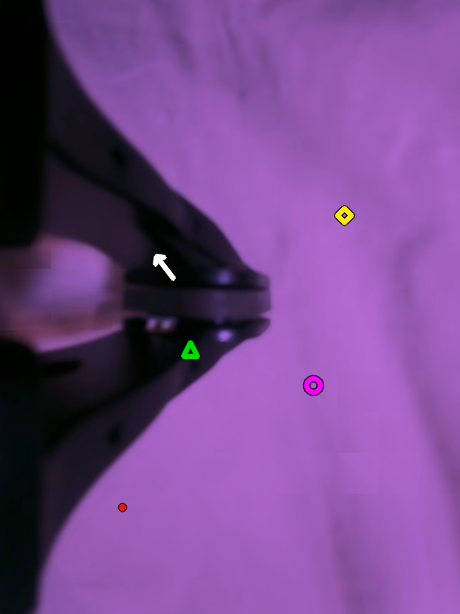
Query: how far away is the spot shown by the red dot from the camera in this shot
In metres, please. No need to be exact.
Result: About 0.14 metres.
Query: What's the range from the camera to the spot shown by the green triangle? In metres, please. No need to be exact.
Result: About 0.09 metres.
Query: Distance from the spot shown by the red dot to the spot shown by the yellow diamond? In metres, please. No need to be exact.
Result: About 0.14 metres.
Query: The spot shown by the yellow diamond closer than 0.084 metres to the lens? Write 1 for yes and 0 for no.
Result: 0
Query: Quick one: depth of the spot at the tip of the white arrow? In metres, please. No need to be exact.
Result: About 0.09 metres.
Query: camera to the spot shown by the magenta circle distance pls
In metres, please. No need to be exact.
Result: About 0.13 metres.
